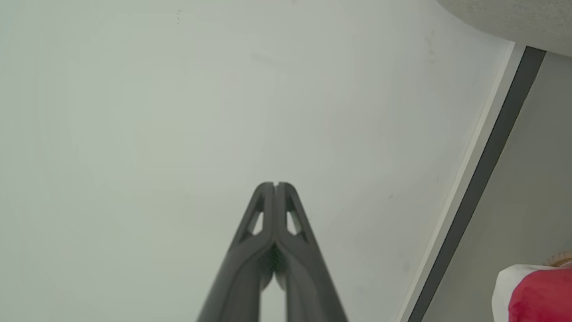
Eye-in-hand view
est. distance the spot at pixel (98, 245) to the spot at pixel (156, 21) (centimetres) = 46.9
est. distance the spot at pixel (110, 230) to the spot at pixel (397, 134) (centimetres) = 60.3
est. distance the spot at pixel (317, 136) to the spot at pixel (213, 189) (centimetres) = 22.5
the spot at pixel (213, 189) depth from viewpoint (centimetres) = 62.5
